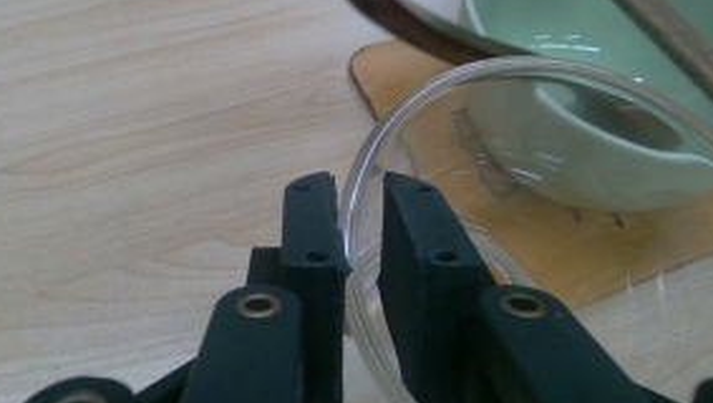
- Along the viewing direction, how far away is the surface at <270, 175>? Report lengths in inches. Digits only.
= 8.4
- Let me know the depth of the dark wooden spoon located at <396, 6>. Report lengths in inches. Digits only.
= 4.3
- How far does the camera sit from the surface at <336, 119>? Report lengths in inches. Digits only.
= 9.1
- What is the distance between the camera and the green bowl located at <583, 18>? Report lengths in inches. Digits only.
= 9.4
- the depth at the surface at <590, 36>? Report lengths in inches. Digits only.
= 9.6
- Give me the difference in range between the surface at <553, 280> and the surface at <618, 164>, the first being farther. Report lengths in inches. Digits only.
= 1.7
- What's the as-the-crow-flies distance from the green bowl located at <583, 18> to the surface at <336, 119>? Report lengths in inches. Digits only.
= 4.4
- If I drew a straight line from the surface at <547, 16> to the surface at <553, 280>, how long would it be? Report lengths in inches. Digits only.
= 4.4
